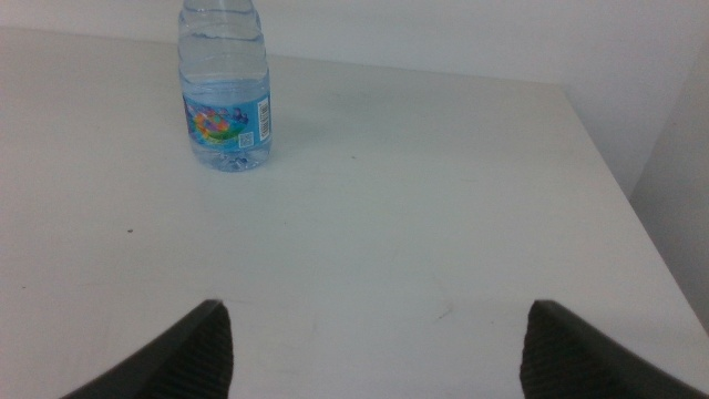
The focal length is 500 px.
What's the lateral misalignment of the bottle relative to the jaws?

Left by 0.101 m

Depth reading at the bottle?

Approx. 0.360 m

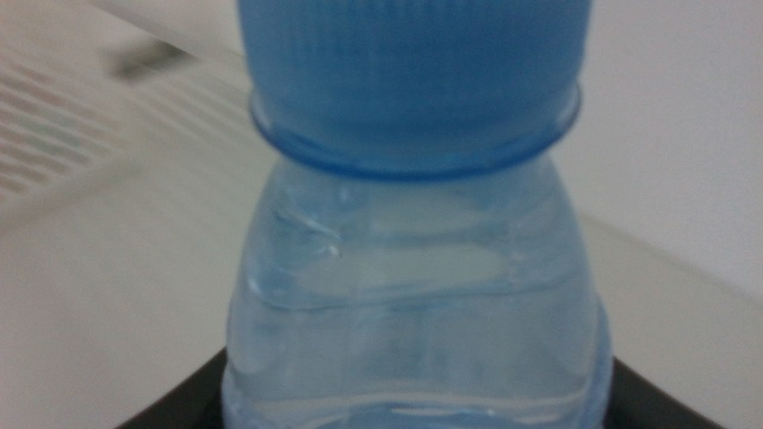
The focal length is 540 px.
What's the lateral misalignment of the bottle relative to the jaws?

Right by 0.047 m

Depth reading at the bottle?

Approx. 0.369 m

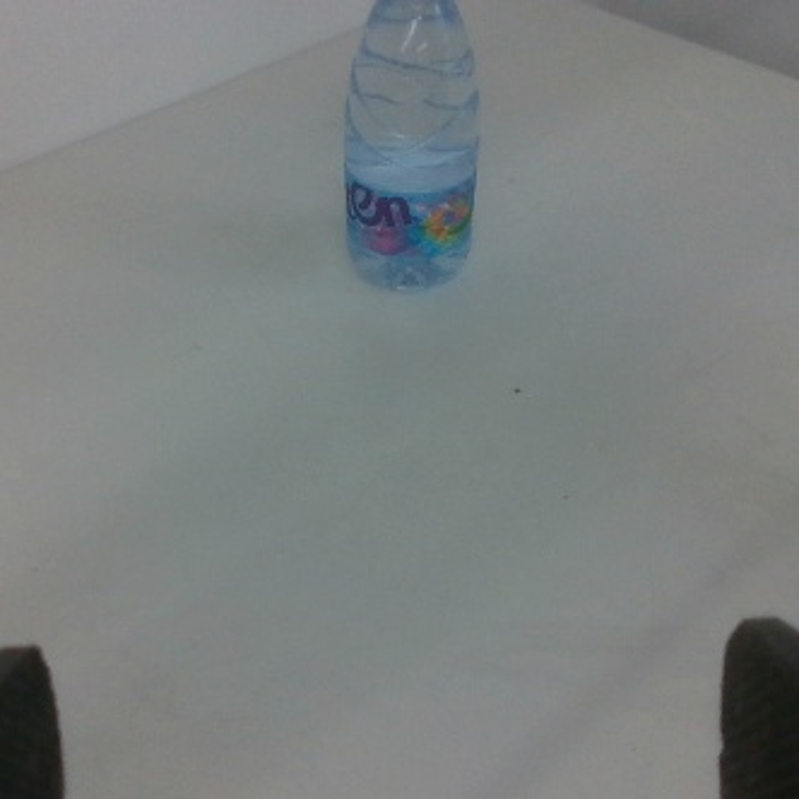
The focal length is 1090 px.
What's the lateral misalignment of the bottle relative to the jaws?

Right by 0.017 m

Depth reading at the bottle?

Approx. 0.501 m

